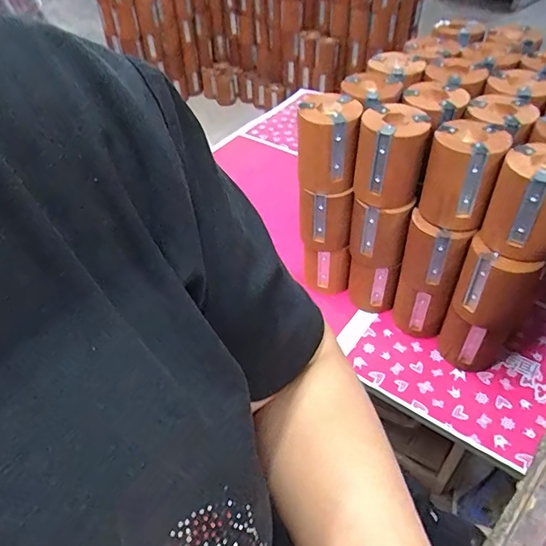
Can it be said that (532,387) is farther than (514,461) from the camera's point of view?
Yes

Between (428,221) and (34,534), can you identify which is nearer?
(34,534)

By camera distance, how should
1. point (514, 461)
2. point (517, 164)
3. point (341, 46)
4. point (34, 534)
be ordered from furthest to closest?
point (341, 46) > point (514, 461) > point (517, 164) > point (34, 534)

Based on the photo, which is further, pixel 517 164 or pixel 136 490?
pixel 517 164

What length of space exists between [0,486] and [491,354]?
62.5 centimetres

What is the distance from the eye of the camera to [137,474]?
141 millimetres

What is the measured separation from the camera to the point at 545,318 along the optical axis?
0.746 m

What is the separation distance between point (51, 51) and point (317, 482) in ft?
0.697

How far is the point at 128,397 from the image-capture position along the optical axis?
14.1cm

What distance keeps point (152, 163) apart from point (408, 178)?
0.465m

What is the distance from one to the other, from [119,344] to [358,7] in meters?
1.666

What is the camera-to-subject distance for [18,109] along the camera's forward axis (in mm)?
141

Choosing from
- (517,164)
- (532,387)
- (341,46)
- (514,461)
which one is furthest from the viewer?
(341,46)

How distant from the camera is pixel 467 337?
0.607m

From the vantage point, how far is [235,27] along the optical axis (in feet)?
6.007

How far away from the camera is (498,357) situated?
0.674 m

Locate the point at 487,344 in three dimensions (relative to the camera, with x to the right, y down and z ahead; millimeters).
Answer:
(279, 93, 603)

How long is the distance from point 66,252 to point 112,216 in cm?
2.0

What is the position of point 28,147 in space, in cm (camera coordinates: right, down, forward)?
(-7.4, -3.8, 14.0)

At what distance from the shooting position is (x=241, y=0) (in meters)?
1.783

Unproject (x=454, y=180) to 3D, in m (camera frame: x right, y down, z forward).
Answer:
(0.197, -0.100, 0.503)

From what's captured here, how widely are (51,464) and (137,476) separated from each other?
26 mm

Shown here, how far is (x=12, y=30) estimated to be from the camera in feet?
0.492
